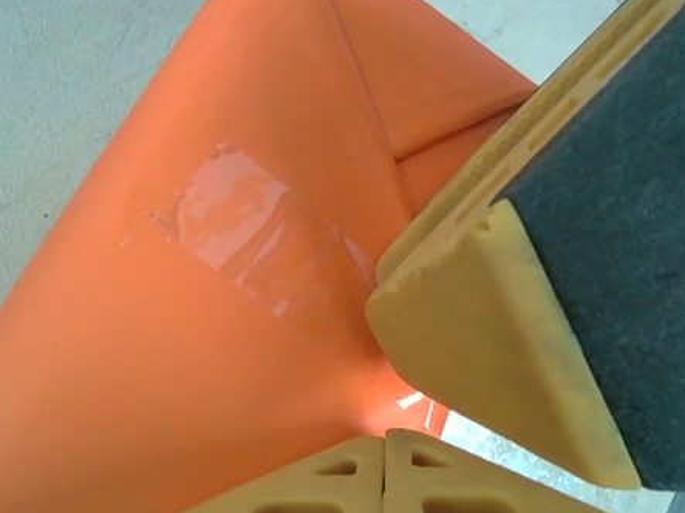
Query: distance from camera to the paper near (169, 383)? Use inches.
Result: About 3.4 in.
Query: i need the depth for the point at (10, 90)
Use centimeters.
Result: About 22.8 cm.
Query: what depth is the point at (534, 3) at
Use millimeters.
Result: About 339 mm.
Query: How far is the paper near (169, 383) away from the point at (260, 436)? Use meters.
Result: About 0.015 m.
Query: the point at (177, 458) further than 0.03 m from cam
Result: Yes.
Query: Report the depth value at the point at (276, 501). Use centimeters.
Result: About 7.3 cm.
